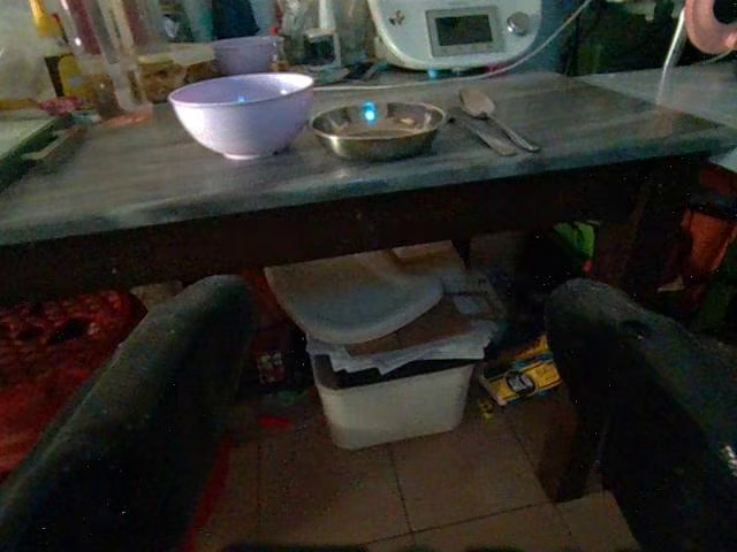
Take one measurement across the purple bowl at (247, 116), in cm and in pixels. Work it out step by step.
Actual size ≈ 12.8 cm
Edges: (179, 121), (310, 112)
Size in pixels = √((310 − 179)² + (121 − 112)²) = 131 px
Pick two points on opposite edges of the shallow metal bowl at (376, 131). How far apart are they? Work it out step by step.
Actual size ≈ 13.1 cm
Edges: (313, 131), (438, 131)
Size in pixels = 438 − 313 = 125 px
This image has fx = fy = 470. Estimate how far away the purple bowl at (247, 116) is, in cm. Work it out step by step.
Depth = focal length × actual size ÷ size in pixels = 470 × 12.8 ÷ 131 = 45.9 cm
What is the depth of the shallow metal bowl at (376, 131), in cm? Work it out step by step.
Depth = focal length × actual size ÷ size in pixels = 470 × 13.1 ÷ 125 = 49.3 cm
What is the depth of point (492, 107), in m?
0.571
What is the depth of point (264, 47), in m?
0.794
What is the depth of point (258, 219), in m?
0.434
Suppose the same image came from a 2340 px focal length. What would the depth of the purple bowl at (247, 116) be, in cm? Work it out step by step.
Depth = focal length × actual size ÷ size in pixels = 2340 × 12.8 ÷ 131 = 228.6 cm
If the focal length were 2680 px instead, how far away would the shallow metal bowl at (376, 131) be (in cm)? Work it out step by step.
Depth = focal length × actual size ÷ size in pixels = 2680 × 13.1 ÷ 125 = 280.9 cm
